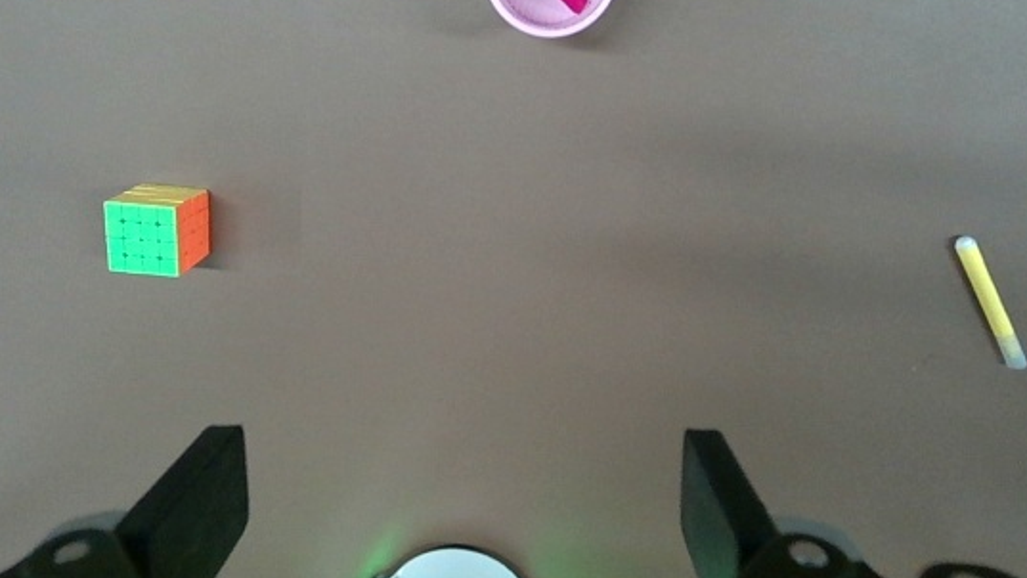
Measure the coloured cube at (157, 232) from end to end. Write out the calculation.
Real size ≈ 7.7 cm
Edges: (157, 184), (157, 274)
Size in pixels = 274 − 184 = 90 px
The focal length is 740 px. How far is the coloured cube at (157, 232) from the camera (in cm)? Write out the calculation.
Depth = focal length × real size ÷ size in pixels = 740 × 7.7 ÷ 90 = 63.3 cm
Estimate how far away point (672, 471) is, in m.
0.69
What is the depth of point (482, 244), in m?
0.64
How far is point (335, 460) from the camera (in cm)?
70.1
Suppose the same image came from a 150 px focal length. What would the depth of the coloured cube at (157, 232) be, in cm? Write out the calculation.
Depth = focal length × real size ÷ size in pixels = 150 × 7.7 ÷ 90 = 12.8 cm
